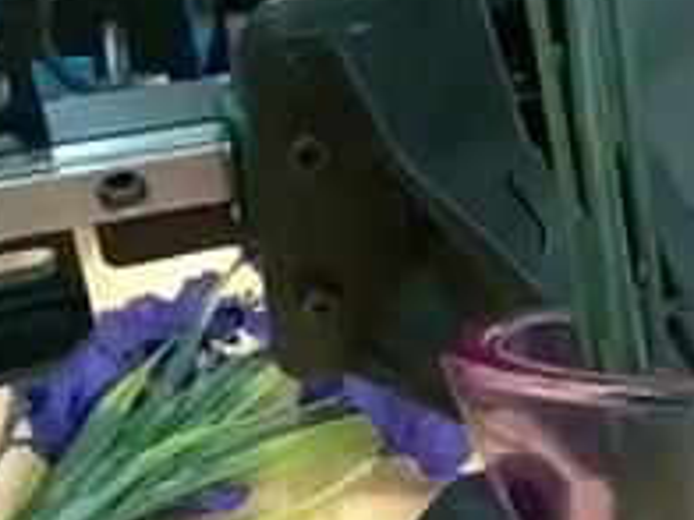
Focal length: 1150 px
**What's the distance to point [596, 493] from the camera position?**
approximately 8.6 centimetres

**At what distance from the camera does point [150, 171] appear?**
approximately 16.1 centimetres

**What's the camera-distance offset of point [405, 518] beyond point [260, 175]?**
approximately 12.7 centimetres

